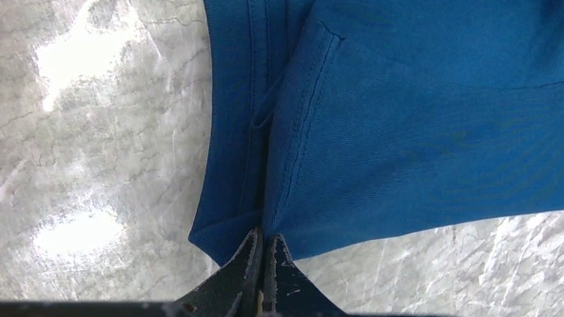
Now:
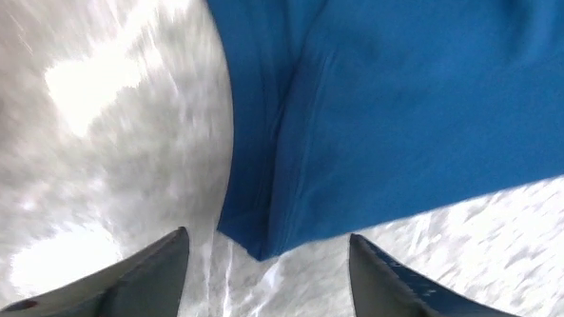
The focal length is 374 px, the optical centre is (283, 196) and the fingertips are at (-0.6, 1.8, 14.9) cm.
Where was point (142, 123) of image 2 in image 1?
[121, 95]
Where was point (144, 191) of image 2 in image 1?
[130, 174]
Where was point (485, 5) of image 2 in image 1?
out of view
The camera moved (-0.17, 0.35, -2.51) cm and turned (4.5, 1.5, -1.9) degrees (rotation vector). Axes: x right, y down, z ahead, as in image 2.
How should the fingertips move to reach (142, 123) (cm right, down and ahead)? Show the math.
Match in image 1: (121, 95)
Lens distortion: small
With the camera's turn undone = (121, 95) rotated by (-4.5, -1.5, 1.9) degrees = (115, 120)
Shift in x = 115 - 142 = -27 px
Pixels from centre = 115 - 283 = -168 px
Depth = (focal length * move right - pixels from centre * move ahead) / shift = (374 * (-0.17) - (-168) * (-2.51)) / (-27) = (-63.58 - 421.68) / (-27) = -485.26 / (-27) = 18.0 cm
Right of the camera = (x - centre x) * depth / focal length = (142 - 283) * 18.0 / 374 = -6.8 cm
Down from the camera = (y - centre y) * depth / focal length = (123 - 196) * 18.0 / 374 = -3.5 cm
Offset = (right, down, depth) - fingertips = (-6.8, -3.5, 18.0) - (-0.6, 1.8, 14.9) = (-6.2, -5.3, 3.1) cm
Between the fingers? no
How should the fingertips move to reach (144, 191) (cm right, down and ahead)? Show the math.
Match in image 1: (130, 174)
Lens distortion: small
With the camera's turn undone = (130, 174) rotated by (-4.5, -1.5, 1.9) degrees = (119, 198)
Shift in x = 119 - 144 = -25 px
Pixels from centre = 119 - 283 = -164 px
Depth = (focal length * move right - pixels from centre * move ahead) / shift = (374 * (-0.17) - (-164) * (-2.51)) / (-25) = (-63.58 - 411.64) / (-25) = -475.22 / (-25) = 19.0 cm
Right of the camera = (x - centre x) * depth / focal length = (144 - 283) * 19.0 / 374 = -7.1 cm
Down from the camera = (y - centre y) * depth / focal length = (191 - 196) * 19.0 / 374 = -0.3 cm
Offset = (right, down, depth) - fingertips = (-7.1, -0.3, 19.0) - (-0.6, 1.8, 14.9) = (-6.5, -2.1, 4.1) cm
Between the fingers? no
